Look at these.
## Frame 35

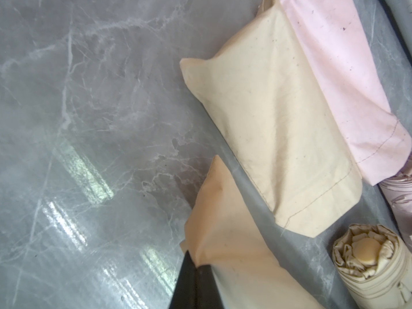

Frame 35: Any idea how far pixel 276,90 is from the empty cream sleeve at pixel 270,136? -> 0.031 m
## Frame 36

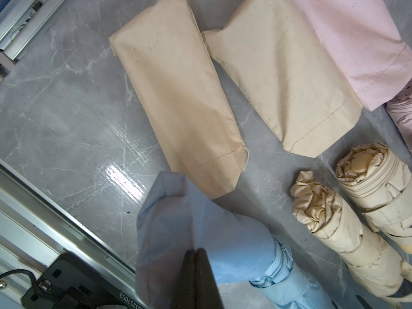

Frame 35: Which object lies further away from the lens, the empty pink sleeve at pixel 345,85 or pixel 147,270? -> The empty pink sleeve at pixel 345,85
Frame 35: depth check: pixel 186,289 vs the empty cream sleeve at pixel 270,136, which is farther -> The empty cream sleeve at pixel 270,136
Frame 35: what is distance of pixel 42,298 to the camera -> 0.121 m
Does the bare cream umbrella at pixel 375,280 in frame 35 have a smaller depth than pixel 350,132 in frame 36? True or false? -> True
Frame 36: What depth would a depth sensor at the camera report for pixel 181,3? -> 0.147 m
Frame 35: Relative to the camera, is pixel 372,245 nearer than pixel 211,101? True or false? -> False
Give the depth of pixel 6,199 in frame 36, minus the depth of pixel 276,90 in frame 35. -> 0.055 m
